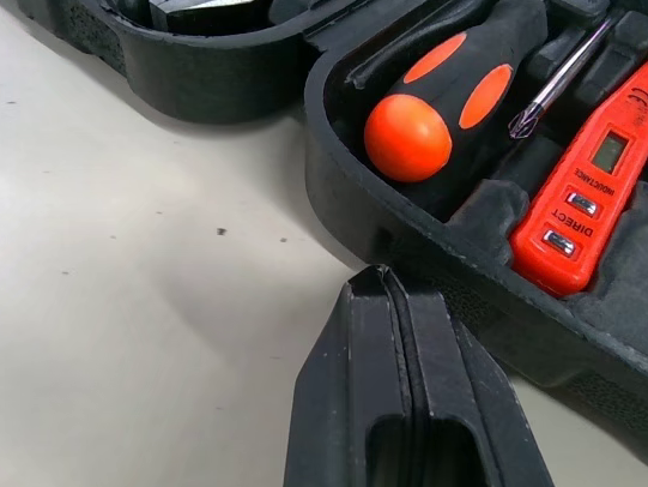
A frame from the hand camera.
Distance of the tester pen at (591, 179) from the lens?
0.109 m.
Tell me the distance between the camera and the spot at pixel (38, 341).
0.094 m.
Find the depth of the spot at pixel (169, 325).
0.099 m.
Can you tell me whether the spot at pixel (163, 20) or the spot at pixel (40, 312) is closer to the camera?
The spot at pixel (40, 312).
